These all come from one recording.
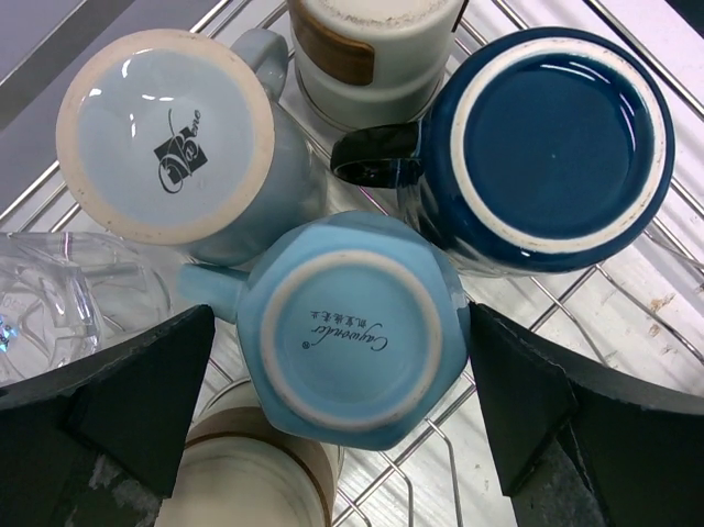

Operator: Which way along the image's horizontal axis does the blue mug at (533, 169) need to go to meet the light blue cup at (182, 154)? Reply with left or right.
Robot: left
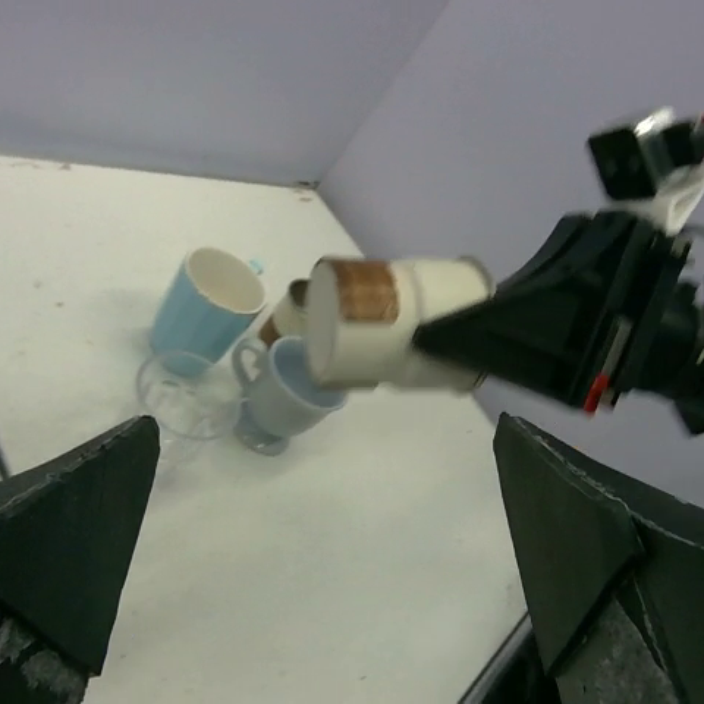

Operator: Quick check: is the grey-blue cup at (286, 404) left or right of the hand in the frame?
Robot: left
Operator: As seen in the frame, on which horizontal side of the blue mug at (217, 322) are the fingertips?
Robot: right
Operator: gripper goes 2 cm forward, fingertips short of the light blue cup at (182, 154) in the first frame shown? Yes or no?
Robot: yes
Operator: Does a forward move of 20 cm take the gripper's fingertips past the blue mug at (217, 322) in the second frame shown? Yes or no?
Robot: no
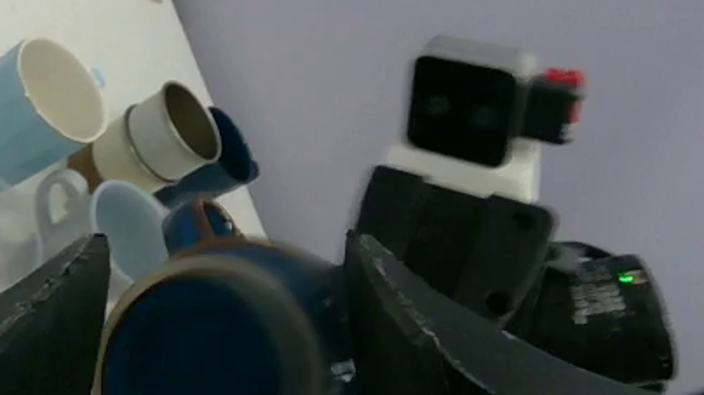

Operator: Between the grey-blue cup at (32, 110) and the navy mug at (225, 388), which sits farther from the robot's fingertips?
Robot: grey-blue cup
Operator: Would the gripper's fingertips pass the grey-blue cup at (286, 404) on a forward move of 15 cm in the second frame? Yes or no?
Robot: no
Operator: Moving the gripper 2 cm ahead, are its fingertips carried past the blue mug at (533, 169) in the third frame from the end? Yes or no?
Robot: no
